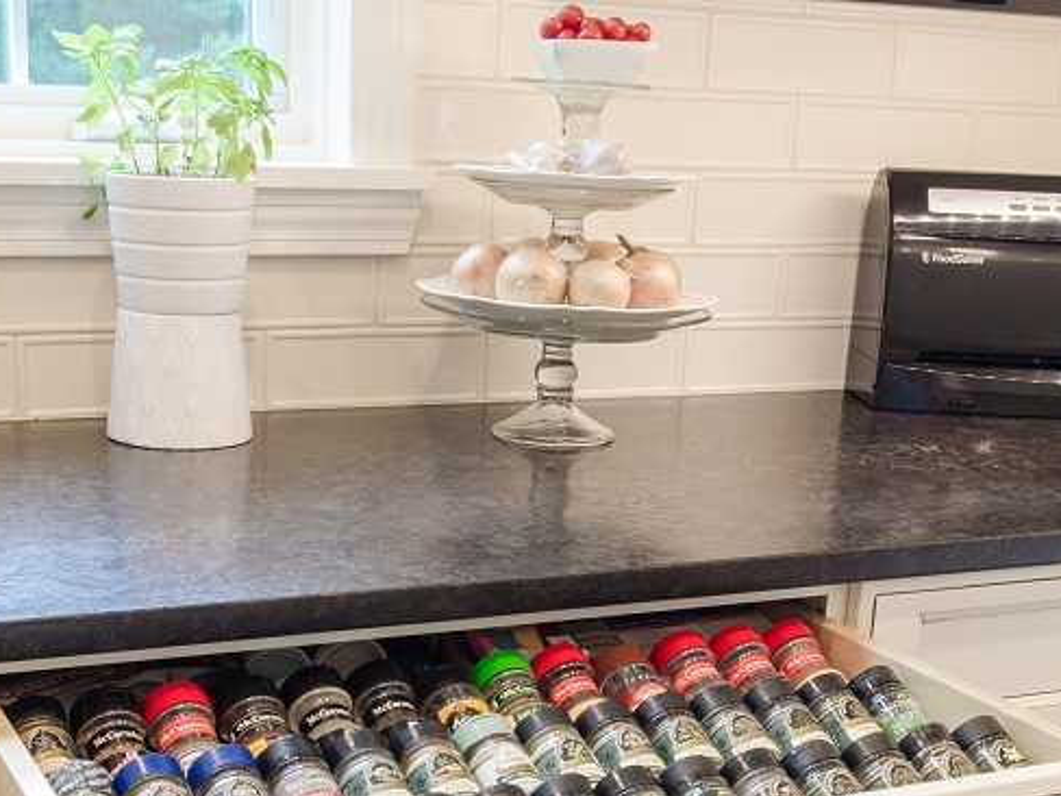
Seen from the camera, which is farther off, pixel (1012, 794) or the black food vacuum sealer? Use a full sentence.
Comparing pixel (1012, 794) with the black food vacuum sealer, the object at greater depth is the black food vacuum sealer.
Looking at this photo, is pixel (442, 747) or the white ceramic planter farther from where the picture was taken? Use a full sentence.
Looking at pixel (442, 747) and the white ceramic planter, the one further back is the white ceramic planter.
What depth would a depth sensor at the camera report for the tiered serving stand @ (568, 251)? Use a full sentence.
Relative to the camera, the tiered serving stand @ (568, 251) sits at a depth of 258 centimetres.
